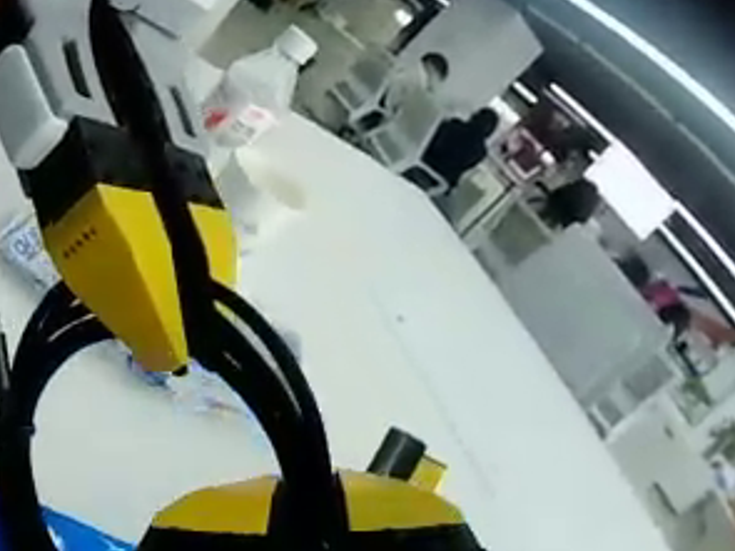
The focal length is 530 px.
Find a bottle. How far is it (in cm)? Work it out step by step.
Location: (247, 100)
Opposite edges: (233, 62), (282, 112)
Span in pixels = √((282 - 233)² + (112 - 62)²) = 70 px
True span ≈ 5.9 cm
Distance from the camera = focal length · true span / span in pixels = 530 · 5.9 / 70 = 44.7 cm
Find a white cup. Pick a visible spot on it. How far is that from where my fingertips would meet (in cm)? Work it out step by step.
Where the fingertips would meet: pixel (348, 457), depth ≈ 12.8 cm
White cup: pixel (260, 195), depth ≈ 38.0 cm
Forward = object depth - fingertip depth = 38.0 - 12.8 = 25.2 cm
Right of the fingertips ≈ -4.3 cm
Down from the fingertips ≈ -8.8 cm
Total distance = √(forward² + right² + down²) = √(25.2² + (-4.3)² + (-8.8)²) = 27.0 cm
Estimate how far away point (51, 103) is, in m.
0.12
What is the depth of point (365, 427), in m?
0.41
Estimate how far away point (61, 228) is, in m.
0.12
